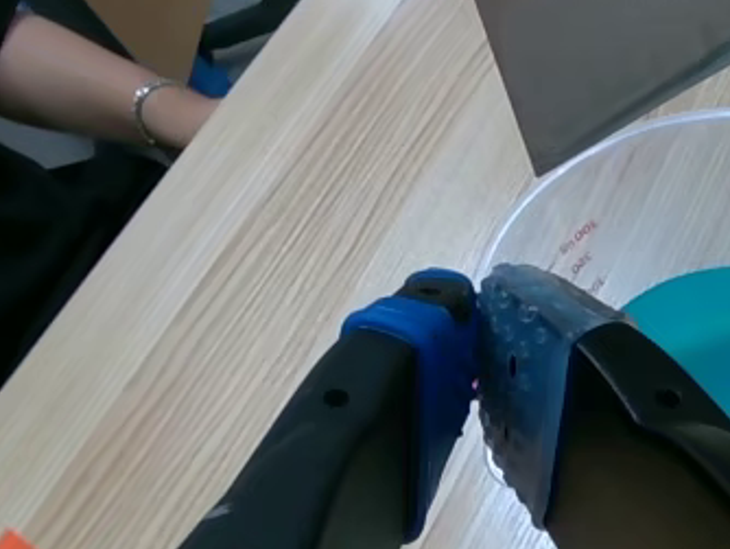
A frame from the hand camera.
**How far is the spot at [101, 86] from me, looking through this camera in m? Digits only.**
0.714

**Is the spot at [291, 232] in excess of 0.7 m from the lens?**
Nope.

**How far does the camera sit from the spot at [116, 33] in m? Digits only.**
1.132

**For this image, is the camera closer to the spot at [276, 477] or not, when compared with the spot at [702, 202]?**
Yep.

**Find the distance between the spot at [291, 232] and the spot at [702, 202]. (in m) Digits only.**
0.197

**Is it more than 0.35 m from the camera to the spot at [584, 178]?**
Nope.

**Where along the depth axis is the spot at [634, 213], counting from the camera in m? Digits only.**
0.213

